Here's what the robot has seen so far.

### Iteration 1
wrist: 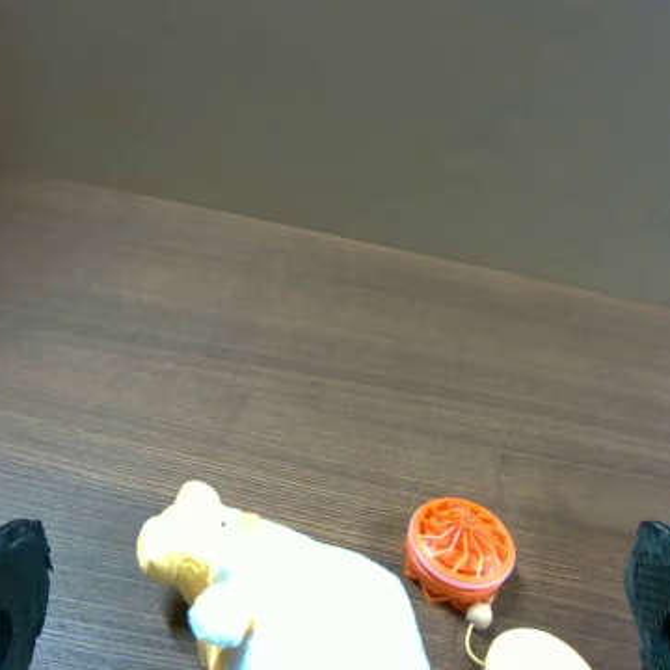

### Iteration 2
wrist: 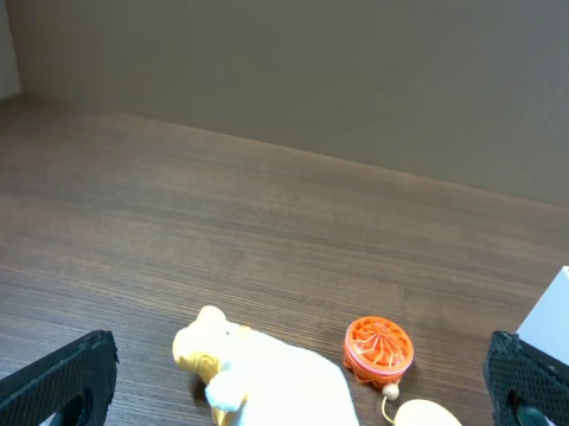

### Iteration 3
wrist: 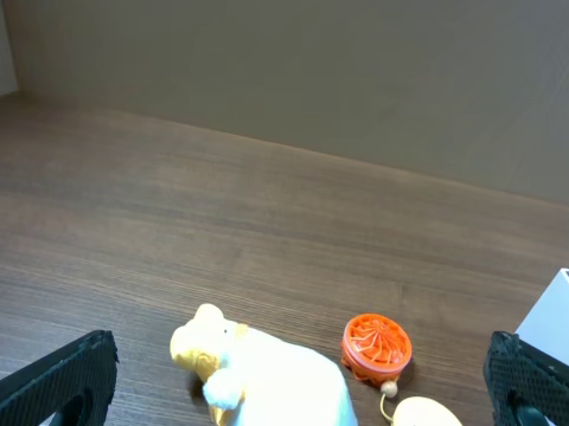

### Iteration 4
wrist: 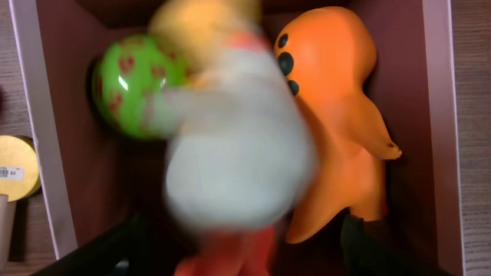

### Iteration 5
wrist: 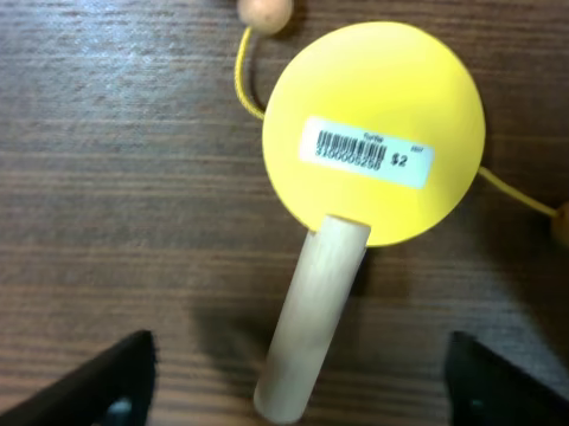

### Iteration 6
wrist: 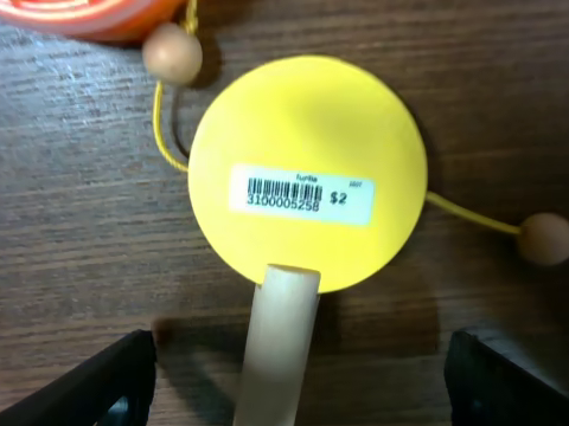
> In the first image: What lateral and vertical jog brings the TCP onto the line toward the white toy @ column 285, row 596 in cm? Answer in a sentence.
Translate 1.8 centimeters to the left and 9.4 centimeters down.
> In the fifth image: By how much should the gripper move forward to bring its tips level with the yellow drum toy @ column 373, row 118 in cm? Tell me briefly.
1.6 centimeters ahead.
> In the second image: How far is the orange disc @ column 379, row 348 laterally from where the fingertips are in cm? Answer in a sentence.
That's 5.7 centimeters to the right.
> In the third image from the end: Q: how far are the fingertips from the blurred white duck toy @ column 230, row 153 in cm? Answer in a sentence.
The blurred white duck toy @ column 230, row 153 is 3.3 centimeters away.
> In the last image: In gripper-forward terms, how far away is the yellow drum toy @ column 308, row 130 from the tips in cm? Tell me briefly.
0.8 centimeters from the fingertips.
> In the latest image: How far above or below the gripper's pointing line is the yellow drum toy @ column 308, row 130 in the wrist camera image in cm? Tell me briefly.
5.3 centimeters up in the tool frame.
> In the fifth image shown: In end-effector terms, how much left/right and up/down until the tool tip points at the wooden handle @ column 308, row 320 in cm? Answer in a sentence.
Move 0.2 centimeters to the right and 0.6 centimeters up to align with the wooden handle @ column 308, row 320.
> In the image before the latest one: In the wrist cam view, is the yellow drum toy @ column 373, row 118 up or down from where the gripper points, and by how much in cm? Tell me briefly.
Approximately 5.3 centimeters up.
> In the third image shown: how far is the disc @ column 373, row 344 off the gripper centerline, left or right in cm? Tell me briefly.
Around 5.3 centimeters to the right.
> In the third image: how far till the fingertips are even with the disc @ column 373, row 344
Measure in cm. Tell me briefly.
Around 14.4 centimeters to go.
